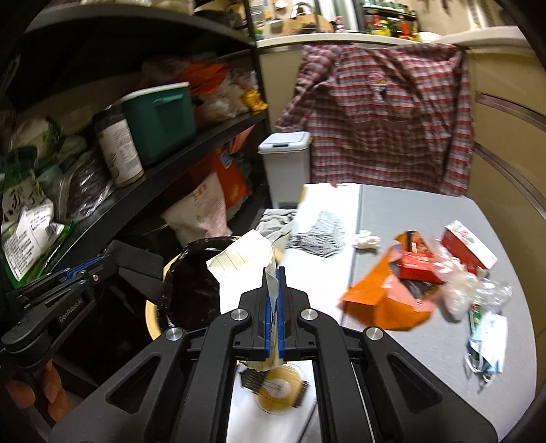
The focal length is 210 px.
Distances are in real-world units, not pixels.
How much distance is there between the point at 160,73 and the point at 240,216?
63.4 centimetres

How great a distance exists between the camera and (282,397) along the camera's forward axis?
16.8 cm

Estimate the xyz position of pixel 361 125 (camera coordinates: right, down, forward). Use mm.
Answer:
(396, -439, 808)

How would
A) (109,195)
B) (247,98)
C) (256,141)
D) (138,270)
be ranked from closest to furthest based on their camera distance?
1. (138,270)
2. (109,195)
3. (247,98)
4. (256,141)

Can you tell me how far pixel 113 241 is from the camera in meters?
0.17

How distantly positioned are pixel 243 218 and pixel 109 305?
0.60m

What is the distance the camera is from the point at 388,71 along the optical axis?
23.39 inches

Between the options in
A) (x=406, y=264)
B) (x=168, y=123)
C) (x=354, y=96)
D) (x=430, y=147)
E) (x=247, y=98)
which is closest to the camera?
(x=406, y=264)

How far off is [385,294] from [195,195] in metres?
0.50

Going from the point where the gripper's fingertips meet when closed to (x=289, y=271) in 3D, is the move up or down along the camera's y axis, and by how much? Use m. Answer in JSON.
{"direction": "down", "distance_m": 0.036}

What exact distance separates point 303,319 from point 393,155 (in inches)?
38.92

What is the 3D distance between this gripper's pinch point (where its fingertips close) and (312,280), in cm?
18.5

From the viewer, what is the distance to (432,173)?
2.202ft

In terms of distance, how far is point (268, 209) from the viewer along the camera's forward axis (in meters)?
1.00

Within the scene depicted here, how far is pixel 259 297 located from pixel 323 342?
0.129ft

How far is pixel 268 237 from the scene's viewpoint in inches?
34.19

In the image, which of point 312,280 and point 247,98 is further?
point 247,98

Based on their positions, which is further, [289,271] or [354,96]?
[354,96]

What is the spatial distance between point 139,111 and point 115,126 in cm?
7.0

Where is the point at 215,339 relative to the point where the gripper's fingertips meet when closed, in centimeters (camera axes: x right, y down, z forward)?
(-2.1, 0.4, -6.6)

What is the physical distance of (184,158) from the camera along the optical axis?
0.42m

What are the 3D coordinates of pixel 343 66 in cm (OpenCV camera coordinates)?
(31.9, -70.8, 71.2)

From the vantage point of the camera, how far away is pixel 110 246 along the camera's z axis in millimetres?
168

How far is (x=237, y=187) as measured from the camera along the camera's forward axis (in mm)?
810

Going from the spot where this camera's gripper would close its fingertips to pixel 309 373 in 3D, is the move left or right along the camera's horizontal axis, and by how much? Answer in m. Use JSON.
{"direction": "right", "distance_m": 0.039}

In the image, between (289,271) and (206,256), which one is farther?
(206,256)

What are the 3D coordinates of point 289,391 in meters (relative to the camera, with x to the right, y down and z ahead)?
(0.018, 0.183, 0.174)
